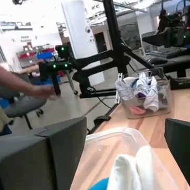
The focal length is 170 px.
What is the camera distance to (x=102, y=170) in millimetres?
368

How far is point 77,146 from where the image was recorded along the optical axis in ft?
0.299

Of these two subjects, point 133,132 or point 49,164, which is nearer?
point 49,164

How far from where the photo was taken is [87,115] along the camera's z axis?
3.047m

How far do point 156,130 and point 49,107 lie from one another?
12.740 ft

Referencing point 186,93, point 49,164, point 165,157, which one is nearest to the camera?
point 49,164

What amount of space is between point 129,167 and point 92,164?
29.0 cm

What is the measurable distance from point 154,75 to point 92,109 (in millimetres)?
2663

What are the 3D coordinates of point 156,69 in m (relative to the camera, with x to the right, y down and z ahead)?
(0.255, -0.106, 0.691)

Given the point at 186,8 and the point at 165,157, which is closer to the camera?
the point at 165,157

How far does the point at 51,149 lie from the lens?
65 mm

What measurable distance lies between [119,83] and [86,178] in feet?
1.166

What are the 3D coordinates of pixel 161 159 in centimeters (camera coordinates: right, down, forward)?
(14.0, 13.6, 34.6)

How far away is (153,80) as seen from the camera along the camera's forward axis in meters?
0.555

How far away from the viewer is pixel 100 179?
34.4 cm

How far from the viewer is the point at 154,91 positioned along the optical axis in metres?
0.517

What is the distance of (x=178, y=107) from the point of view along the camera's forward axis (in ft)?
1.800

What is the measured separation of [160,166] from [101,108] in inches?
123.08

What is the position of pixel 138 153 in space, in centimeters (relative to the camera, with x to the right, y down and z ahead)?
(3.5, 4.8, 13.7)

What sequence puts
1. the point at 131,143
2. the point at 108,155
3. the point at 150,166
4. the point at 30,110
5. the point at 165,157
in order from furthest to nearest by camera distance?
the point at 30,110 > the point at 108,155 > the point at 165,157 > the point at 131,143 > the point at 150,166

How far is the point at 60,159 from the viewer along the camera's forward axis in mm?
73

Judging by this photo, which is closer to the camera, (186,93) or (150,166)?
(150,166)

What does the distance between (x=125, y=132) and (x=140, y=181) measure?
8.4 cm
